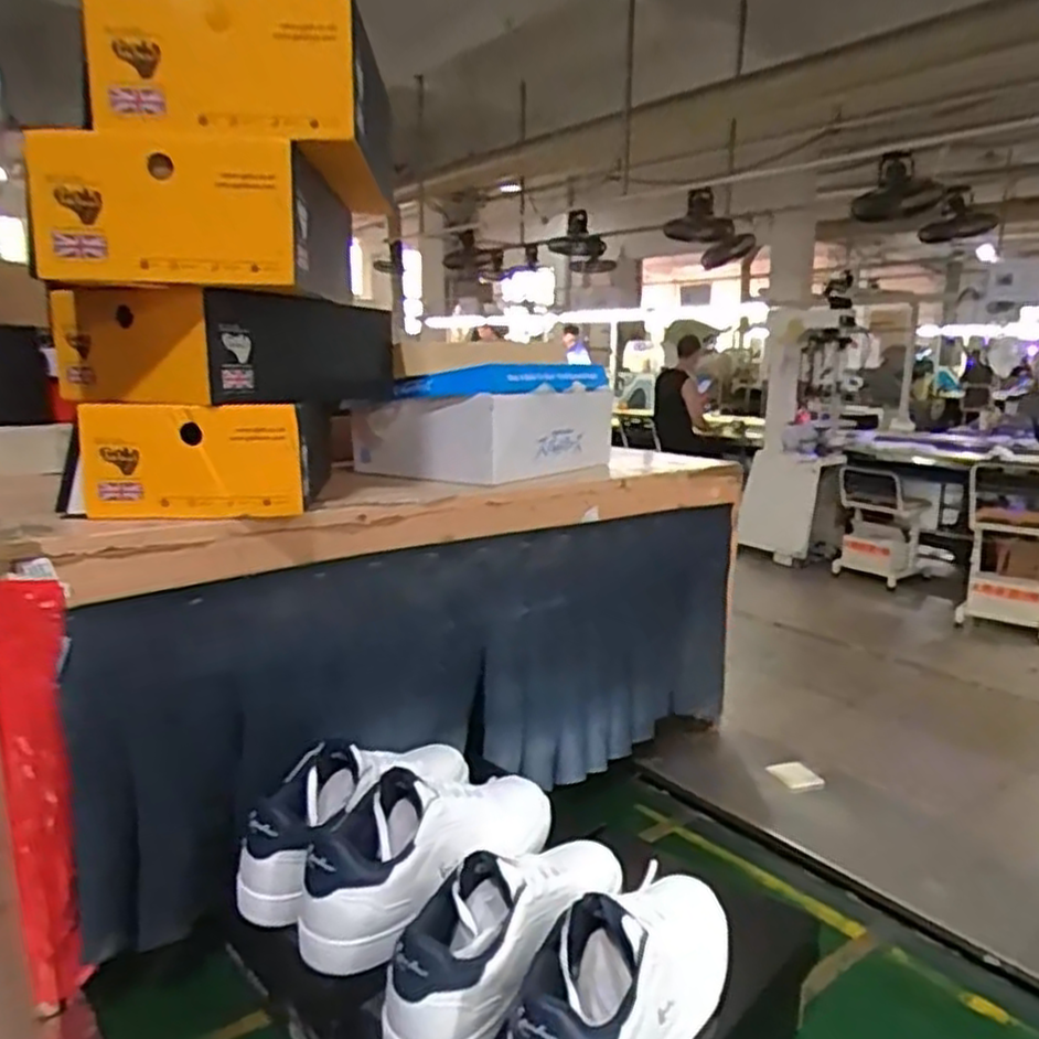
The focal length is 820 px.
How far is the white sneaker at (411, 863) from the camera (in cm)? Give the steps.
Edge pixels: (299, 954), (535, 783)
Real span across the view ≈ 27.7 cm
Apparent span = √((535 − 299)² + (954 − 783)²) = 291 px
Distance = focal length × real span ÷ apparent span = 820 × 27.7 ÷ 291 = 78.1 cm
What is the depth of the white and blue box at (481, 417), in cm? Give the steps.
Edge pixels: (351, 428), (611, 422)
Real span across the view ≈ 36.9 cm
Apparent span = √((611 − 351)² + (428 − 422)²) = 260 px
Distance = focal length × real span ÷ apparent span = 820 × 36.9 ÷ 260 = 116.4 cm
